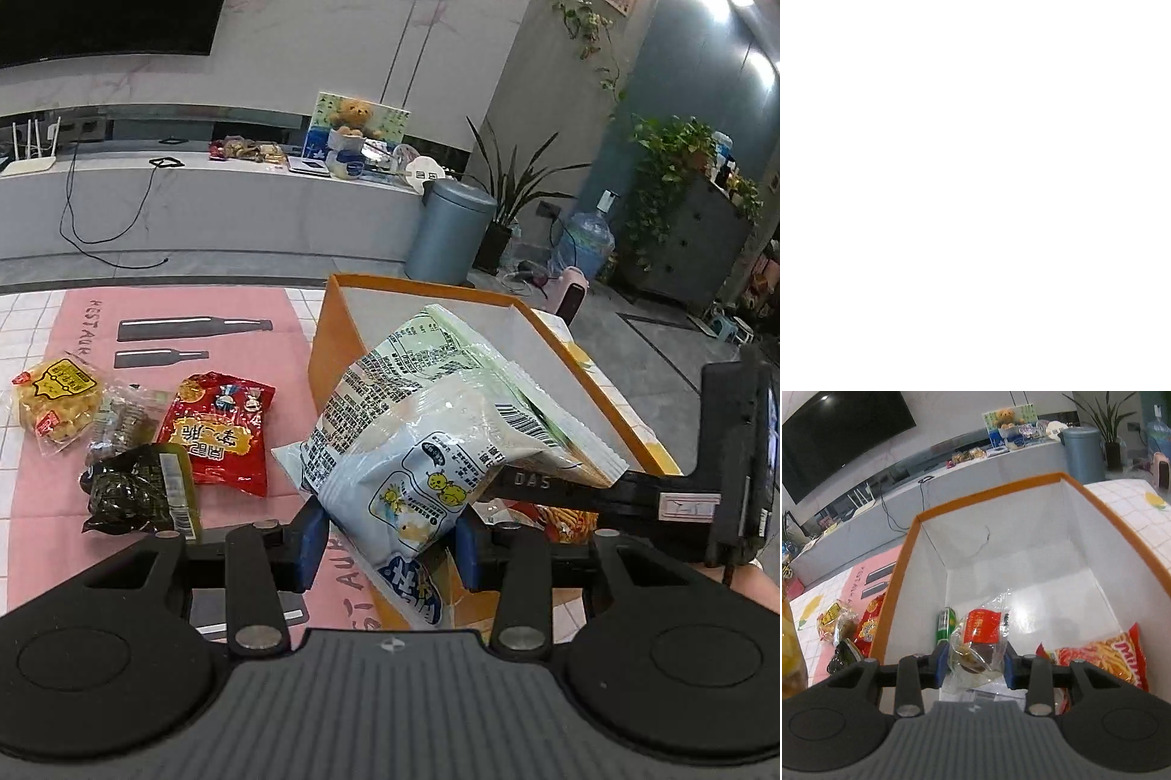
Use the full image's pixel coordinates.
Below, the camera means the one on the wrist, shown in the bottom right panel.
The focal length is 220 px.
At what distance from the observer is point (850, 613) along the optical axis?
31.7 centimetres

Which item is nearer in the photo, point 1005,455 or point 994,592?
point 994,592

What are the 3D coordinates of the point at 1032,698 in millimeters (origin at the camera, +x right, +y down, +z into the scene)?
(17, 35, 61)

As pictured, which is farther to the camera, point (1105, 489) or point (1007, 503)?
point (1105, 489)

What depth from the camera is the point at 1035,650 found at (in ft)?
0.723

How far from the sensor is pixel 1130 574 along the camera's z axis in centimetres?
15.6

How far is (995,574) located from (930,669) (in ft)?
0.778

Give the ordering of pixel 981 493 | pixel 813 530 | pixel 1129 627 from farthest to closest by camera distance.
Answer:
pixel 813 530 → pixel 981 493 → pixel 1129 627

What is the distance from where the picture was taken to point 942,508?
28.6 cm

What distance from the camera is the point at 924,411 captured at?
115.8 centimetres

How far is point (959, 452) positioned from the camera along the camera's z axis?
1432 mm

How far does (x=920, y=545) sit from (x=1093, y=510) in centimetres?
20.9

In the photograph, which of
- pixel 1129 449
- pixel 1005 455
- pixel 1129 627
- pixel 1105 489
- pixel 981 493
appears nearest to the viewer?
pixel 1129 627

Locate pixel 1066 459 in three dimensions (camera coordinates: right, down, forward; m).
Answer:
(0.595, -0.845, 1.237)

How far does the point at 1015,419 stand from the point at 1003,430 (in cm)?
16.3

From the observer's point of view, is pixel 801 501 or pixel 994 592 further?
pixel 801 501

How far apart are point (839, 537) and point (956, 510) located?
156.4 centimetres

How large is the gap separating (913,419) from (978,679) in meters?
1.666

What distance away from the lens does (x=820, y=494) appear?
1.419 metres

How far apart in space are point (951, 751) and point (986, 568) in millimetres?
300

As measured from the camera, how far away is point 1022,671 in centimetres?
8.9

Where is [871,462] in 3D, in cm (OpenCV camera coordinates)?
(-77.8, -92.4, 135.1)

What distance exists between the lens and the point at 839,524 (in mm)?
1484
